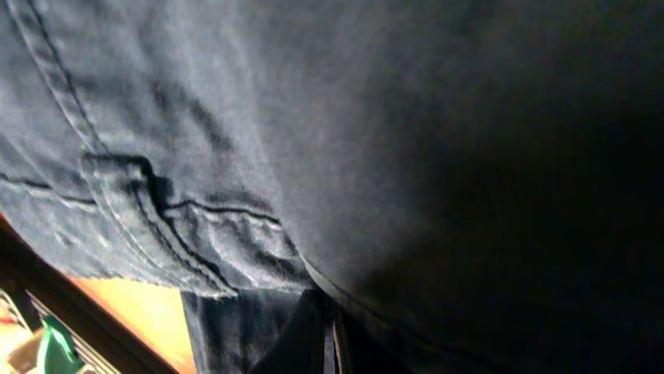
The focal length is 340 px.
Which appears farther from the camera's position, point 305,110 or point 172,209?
point 172,209

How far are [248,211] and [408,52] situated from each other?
6.5 centimetres

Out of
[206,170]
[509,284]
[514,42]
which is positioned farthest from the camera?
[206,170]

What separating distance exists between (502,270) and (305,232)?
0.050m

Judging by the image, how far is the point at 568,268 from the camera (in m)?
0.066

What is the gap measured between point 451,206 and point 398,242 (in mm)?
16

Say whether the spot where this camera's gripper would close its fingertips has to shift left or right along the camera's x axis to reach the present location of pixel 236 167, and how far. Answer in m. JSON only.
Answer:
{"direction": "left", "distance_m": 0.027}

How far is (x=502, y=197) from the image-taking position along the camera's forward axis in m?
0.065

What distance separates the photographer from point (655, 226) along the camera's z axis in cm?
5.5

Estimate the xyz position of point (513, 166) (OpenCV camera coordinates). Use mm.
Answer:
(34, -3, 61)

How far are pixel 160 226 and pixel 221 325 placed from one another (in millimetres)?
47

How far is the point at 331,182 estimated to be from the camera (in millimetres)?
82

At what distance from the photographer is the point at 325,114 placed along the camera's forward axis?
0.074 meters

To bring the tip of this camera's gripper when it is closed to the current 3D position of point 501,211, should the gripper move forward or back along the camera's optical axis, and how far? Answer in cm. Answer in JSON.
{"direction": "back", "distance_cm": 2.8}

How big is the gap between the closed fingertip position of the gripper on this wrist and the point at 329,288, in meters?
0.006

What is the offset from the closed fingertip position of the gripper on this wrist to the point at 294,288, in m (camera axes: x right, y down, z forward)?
(-0.011, -0.003, 0.009)

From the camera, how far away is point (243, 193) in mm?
100

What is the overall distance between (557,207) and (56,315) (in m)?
0.309

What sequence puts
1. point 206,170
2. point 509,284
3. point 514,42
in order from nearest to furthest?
1. point 514,42
2. point 509,284
3. point 206,170

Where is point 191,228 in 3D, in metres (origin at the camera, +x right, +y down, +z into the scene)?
(-0.046, 0.014, 0.113)

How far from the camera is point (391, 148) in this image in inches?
2.76

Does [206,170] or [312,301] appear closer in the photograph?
[312,301]

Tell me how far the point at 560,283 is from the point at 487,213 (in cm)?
2.1

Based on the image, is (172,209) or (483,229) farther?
(172,209)

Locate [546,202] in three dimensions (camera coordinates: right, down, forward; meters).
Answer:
(0.040, 0.003, 0.062)

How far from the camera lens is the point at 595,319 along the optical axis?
0.068 meters

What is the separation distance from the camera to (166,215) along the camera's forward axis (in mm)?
115
